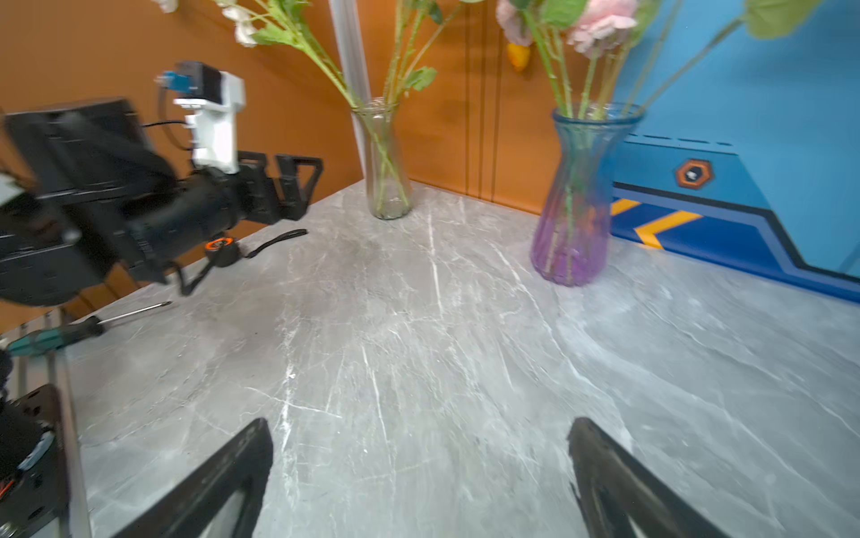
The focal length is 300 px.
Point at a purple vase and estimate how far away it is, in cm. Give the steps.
Position in the image: (571, 234)
Opposite edges: (556, 282), (596, 120)
Span in pixels = sqrt((596 - 556)^2 + (282 - 120)^2) = 167 px
Real span: about 21.3 cm
Distance from the camera = focal length * real span / span in pixels = 300 * 21.3 / 167 = 38.3 cm
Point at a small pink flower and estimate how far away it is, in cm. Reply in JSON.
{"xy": [509, 17], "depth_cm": 39.1}
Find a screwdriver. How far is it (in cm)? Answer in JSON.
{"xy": [61, 340], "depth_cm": 45.1}
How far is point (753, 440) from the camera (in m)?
0.278
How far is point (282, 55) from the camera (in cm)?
68.0
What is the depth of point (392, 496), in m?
0.271
